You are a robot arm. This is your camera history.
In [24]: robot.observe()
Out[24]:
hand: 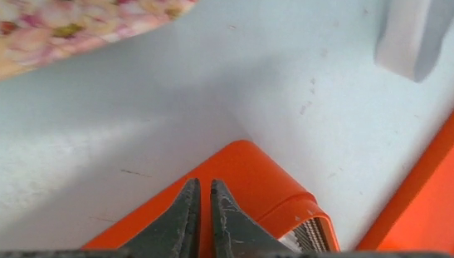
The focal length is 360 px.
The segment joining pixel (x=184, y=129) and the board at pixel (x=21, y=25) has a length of 8 cm.
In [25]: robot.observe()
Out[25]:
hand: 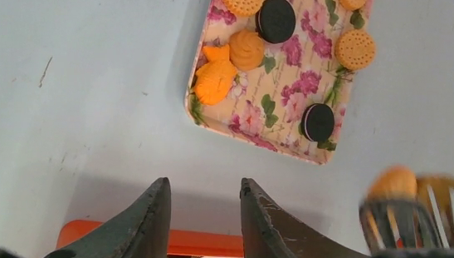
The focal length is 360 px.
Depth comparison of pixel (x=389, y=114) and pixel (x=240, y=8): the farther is pixel (x=389, y=114).
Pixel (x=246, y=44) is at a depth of 36 cm.
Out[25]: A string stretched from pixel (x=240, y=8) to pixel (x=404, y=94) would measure 32 cm.
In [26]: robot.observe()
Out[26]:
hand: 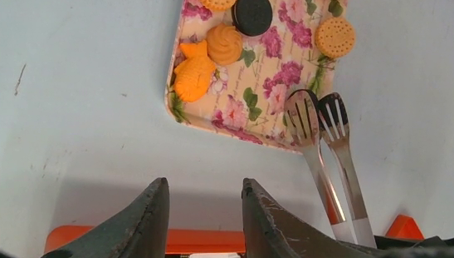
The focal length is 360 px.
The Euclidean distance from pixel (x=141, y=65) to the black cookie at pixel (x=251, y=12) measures 13 cm.
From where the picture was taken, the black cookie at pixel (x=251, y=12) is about 37 cm away.
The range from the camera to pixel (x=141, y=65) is 33 cm.
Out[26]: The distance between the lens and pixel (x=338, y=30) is 44 cm.
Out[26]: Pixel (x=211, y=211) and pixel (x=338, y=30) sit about 26 cm from each other.
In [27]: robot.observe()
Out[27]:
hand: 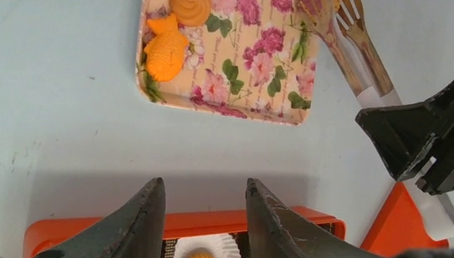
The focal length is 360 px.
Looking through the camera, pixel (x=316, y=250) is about 7 cm away.
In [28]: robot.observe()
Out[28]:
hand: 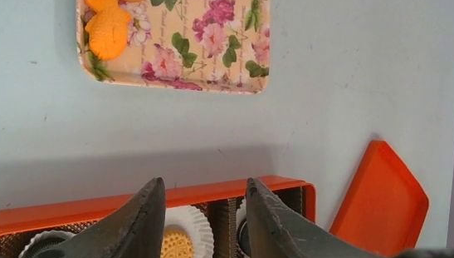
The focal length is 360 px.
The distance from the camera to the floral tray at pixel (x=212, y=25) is 39 cm.
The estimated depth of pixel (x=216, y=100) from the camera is 40 cm.
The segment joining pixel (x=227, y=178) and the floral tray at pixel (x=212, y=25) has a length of 17 cm.
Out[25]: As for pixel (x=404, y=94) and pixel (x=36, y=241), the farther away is pixel (x=404, y=94).
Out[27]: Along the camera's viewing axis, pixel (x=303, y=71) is 43 cm out.
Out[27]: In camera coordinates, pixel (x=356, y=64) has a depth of 34 cm.
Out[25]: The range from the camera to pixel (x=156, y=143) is 33 cm.
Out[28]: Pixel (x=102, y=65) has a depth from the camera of 32 cm.
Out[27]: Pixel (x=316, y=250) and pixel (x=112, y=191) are 27 cm apart.
